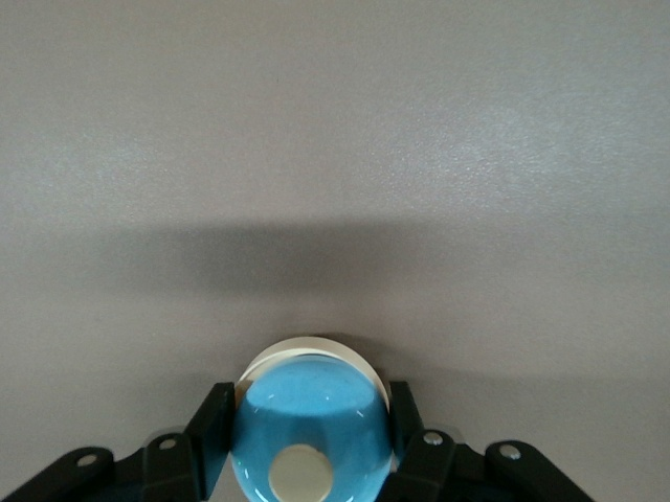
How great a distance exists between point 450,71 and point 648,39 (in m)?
0.067

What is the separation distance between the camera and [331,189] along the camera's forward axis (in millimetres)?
161

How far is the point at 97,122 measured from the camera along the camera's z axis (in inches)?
6.78

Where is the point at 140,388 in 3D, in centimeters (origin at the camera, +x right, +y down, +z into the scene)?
(-9.0, 6.2, 18.3)

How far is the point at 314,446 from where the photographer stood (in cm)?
12.4

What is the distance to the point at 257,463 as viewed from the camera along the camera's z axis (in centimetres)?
12.7

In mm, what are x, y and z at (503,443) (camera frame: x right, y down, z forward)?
(44, 51, 108)

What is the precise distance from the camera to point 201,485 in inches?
4.60

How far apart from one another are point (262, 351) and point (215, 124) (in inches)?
3.69

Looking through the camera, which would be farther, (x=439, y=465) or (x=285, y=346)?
(x=285, y=346)

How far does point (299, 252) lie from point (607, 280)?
0.118m

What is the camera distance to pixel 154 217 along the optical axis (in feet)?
0.569

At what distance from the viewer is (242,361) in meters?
0.175

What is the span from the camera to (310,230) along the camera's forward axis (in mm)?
164

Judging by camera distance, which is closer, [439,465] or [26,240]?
[439,465]

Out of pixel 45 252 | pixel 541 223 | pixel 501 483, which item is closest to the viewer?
pixel 501 483

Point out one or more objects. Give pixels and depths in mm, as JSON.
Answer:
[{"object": "blue bell", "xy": [306, 429], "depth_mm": 125}]

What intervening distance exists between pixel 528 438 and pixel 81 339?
0.199m
